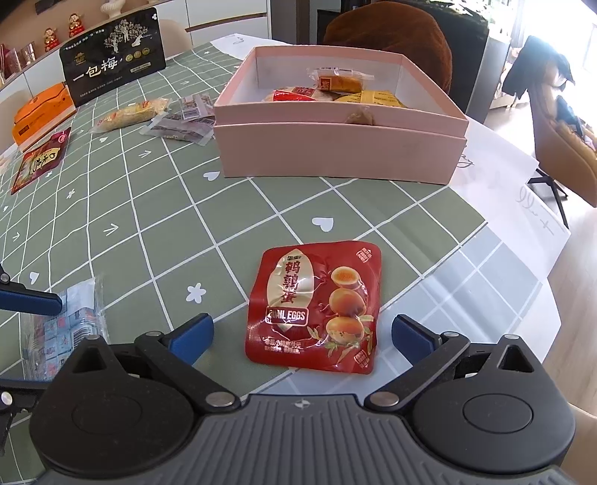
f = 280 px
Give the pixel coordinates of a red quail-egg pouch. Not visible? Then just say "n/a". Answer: (x=316, y=305)
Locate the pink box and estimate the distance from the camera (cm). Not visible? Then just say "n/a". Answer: (x=335, y=157), 21.0 cm
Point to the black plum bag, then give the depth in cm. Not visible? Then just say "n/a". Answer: (x=111, y=71), 40.5 cm
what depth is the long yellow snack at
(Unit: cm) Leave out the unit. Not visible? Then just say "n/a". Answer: 29.5
